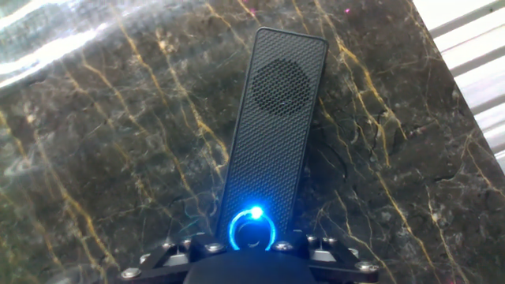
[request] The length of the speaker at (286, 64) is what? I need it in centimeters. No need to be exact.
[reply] 15 cm
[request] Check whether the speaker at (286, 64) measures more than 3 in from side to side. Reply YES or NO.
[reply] NO
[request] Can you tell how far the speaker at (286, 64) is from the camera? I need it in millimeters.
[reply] 270 mm
